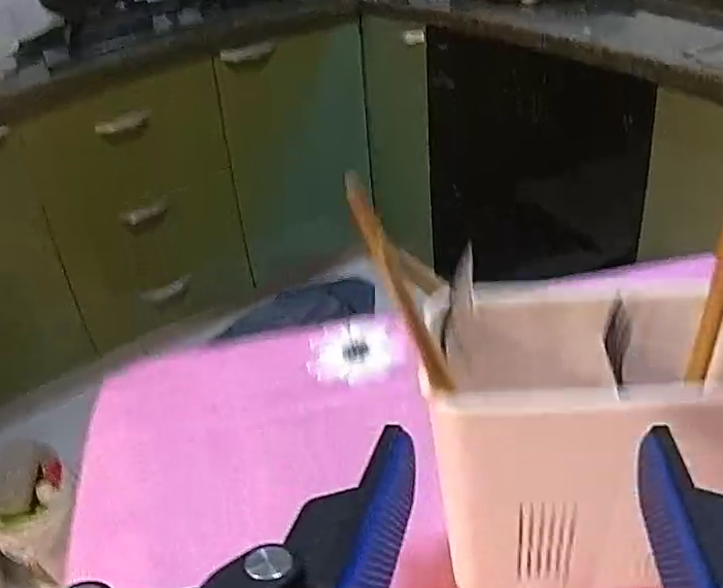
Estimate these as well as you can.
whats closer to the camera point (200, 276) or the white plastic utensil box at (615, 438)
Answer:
It looks like the white plastic utensil box at (615, 438) is nearer.
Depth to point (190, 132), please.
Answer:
Close to 143.1 centimeters.
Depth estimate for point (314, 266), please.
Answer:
Estimated at 182.3 centimeters.
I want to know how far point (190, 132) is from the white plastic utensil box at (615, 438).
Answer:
Straight line: 139.2 centimeters.
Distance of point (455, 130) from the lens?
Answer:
Estimated at 136.2 centimeters.
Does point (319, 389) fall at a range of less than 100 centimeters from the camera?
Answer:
Yes.
